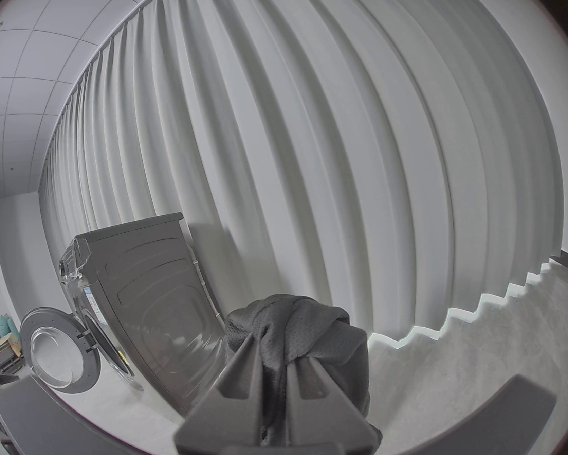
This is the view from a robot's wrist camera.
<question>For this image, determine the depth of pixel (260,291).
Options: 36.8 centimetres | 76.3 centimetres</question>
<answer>76.3 centimetres</answer>
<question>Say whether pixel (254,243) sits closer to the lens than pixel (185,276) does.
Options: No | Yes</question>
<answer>No</answer>
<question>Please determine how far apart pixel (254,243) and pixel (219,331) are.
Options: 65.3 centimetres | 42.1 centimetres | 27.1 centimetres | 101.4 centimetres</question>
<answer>42.1 centimetres</answer>
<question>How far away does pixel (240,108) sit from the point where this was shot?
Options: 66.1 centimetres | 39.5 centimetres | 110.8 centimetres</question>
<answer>66.1 centimetres</answer>
